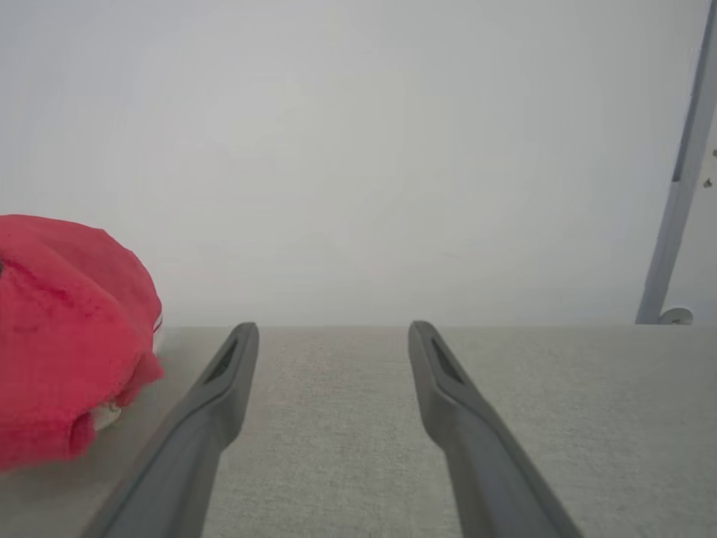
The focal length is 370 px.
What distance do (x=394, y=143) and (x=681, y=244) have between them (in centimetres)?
40.7

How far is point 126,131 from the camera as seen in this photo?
1.474 feet

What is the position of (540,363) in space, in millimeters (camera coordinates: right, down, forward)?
(145, 76, 310)

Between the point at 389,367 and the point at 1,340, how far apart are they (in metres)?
0.26

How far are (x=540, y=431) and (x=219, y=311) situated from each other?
0.46m

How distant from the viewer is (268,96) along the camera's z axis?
0.43 metres

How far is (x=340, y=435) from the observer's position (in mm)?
250

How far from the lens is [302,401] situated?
0.923 feet

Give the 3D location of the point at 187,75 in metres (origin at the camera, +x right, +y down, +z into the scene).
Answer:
(-0.204, -0.232, 0.420)

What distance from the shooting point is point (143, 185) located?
0.48m

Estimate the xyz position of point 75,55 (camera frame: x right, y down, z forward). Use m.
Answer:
(-0.348, -0.265, 0.412)

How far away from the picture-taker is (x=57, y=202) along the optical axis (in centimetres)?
49.3

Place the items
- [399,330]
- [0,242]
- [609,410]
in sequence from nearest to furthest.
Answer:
1. [0,242]
2. [609,410]
3. [399,330]

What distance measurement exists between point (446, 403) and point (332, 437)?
0.628 feet

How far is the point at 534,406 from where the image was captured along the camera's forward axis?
0.873 feet

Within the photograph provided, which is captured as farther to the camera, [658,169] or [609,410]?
[658,169]

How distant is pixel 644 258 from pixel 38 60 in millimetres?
800

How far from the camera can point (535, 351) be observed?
1.070ft

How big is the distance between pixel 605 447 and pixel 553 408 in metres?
0.04

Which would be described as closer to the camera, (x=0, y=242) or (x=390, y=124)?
(x=0, y=242)

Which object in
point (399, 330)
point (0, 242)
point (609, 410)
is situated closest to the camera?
point (0, 242)

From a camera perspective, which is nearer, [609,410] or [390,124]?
[609,410]

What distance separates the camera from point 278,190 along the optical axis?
0.47 meters
